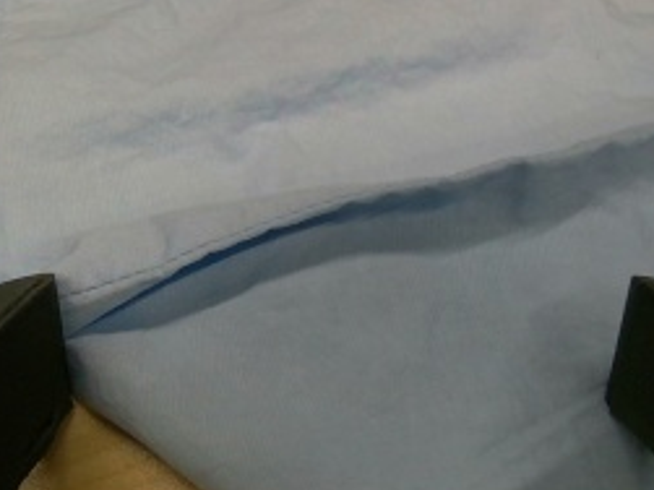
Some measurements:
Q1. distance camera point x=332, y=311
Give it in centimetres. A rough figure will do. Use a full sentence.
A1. Point x=332, y=311 appears at a camera distance of 12 centimetres.

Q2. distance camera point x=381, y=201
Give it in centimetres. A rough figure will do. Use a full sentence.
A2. Point x=381, y=201 appears at a camera distance of 13 centimetres.

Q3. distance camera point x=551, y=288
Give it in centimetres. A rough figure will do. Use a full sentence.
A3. Point x=551, y=288 appears at a camera distance of 12 centimetres.

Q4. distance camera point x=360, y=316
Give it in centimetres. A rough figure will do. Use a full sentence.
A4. Point x=360, y=316 appears at a camera distance of 12 centimetres.

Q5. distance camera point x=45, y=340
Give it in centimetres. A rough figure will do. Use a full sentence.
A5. Point x=45, y=340 appears at a camera distance of 9 centimetres.

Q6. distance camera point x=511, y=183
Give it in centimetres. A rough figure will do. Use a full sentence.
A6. Point x=511, y=183 appears at a camera distance of 14 centimetres.

